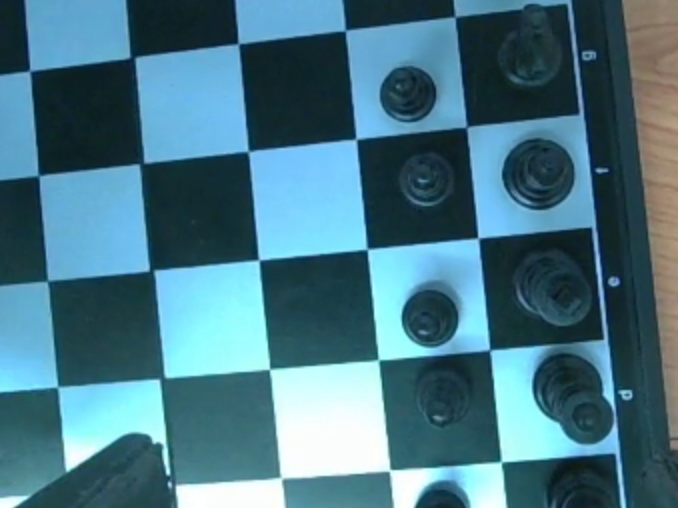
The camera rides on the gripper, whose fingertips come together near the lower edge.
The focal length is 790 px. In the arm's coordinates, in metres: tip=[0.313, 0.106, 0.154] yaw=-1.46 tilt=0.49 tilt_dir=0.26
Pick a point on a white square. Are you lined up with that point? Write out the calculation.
White square: at (307, 187)
Spot straight below the gripper: (444, 347)
Gap right in the picture ≈ -0.040 m
Gap up in the picture ≈ 0.045 m
Picture right, in the arm's axes = (cos(yaw), sin(yaw)) = (cos(-1.46), sin(-1.46)) = (0.111, -0.994)
Picture up, in the arm's axes = (-sin(yaw), cos(yaw)) = (0.994, 0.111)
Move = gap right × picture right + gap up × picture up = -0.040 × (0.111, -0.994) + 0.045 × (0.994, 0.111) = (0.040, 0.045) m
New position = tip + move = (0.313, 0.106) + (0.040, 0.045) = (0.353, 0.151) m
Length of the move = √(0.040² + 0.045²) = 0.060 m
Lined up (within 0.02 m)? 0.060 ≥ 0.02, so no
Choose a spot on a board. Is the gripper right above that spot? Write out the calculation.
Board: at (173, 247)
Spot straight below the gripper: (444, 347)
Gap right in the picture ≈ -0.080 m
Gap up in the picture ≈ 0.027 m
Picture right, in the arm's axes = (cos(yaw), sin(yaw)) = (cos(-1.46), sin(-1.46)) = (0.111, -0.994)
Picture up, in the arm's axes = (-sin(yaw), cos(yaw)) = (0.994, 0.111)
Move = gap right × picture right + gap up × picture up = -0.080 × (0.111, -0.994) + 0.027 × (0.994, 0.111) = (0.018, 0.083) m
New position = tip + move = (0.313, 0.106) + (0.018, 0.083) = (0.331, 0.189) m
Length of the move = √(0.018² + 0.083²) = 0.085 m
Lined up (within 0.02 m)? 0.085 ≥ 0.02, so no
